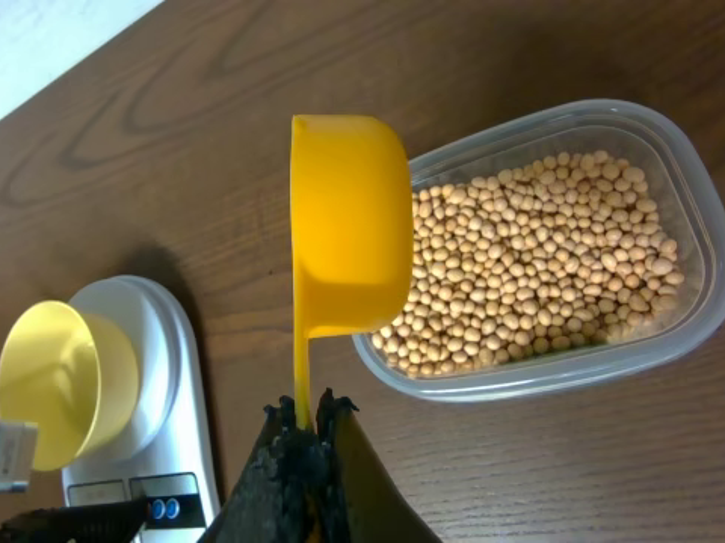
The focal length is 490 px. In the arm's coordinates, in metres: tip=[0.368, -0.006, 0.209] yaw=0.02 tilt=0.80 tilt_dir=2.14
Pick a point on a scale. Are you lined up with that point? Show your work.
Scale: at (151, 465)
Spot straight below the gripper: (477, 405)
Offset right in the picture ≈ -0.231 m
Offset up in the picture ≈ -0.048 m
Picture right, in the arm's axes = (cos(yaw), sin(yaw)) = (cos(0.02), sin(0.02)) = (1.000, 0.020)
Picture up, in the arm's axes = (-sin(yaw), cos(yaw)) = (-0.020, 1.000)
Move = offset right · picture right + offset up · picture up = -0.231 · (1.000, 0.020) + (-0.048) · (-0.020, 1.000) = (-0.230, -0.053) m
Goal = tip + move = (0.368, -0.006) + (-0.230, -0.053) = (0.138, -0.059) m
Distance to move = √((-0.230)² + (-0.053)²) = 0.236 m
Lined up (within 0.02 m)? 0.236 ≥ 0.02, so no
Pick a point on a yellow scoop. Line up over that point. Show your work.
Yellow scoop: at (349, 160)
Spot straight below the gripper: (477, 405)
Offset right in the picture ≈ 0.011 m, ignoring height (the point only appears left of the landing spot because of the viewpoint)
Offset up in the picture ≈ 0.059 m
Picture right, in the arm's axes = (cos(yaw), sin(yaw)) = (cos(0.02), sin(0.02)) = (1.000, 0.020)
Picture up, in the arm's axes = (-sin(yaw), cos(yaw)) = (-0.020, 1.000)
Move = offset right · picture right + offset up · picture up = 0.011 · (1.000, 0.020) + 0.059 · (-0.020, 1.000) = (0.010, 0.059) m
Goal = tip + move = (0.368, -0.006) + (0.010, 0.059) = (0.378, 0.053) m
Distance to move = √(0.010² + 0.059²) = 0.060 m
Lined up to begin with (within 0.02 m)? 0.060 ≥ 0.02, so no
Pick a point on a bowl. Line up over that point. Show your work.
Bowl: at (67, 385)
Spot straight below the gripper: (477, 405)
Offset right in the picture ≈ -0.309 m
Offset up in the picture ≈ 0.009 m
Picture right, in the arm's axes = (cos(yaw), sin(yaw)) = (cos(0.02), sin(0.02)) = (1.000, 0.020)
Picture up, in the arm's axes = (-sin(yaw), cos(yaw)) = (-0.020, 1.000)
Move = offset right · picture right + offset up · picture up = -0.309 · (1.000, 0.020) + 0.009 · (-0.020, 1.000) = (-0.309, 0.003) m
Goal = tip + move = (0.368, -0.006) + (-0.309, 0.003) = (0.059, -0.003) m
Distance to move = √((-0.309)² + 0.003²) = 0.309 m
Lined up to begin with (within 0.02 m)? 0.309 ≥ 0.02, so no
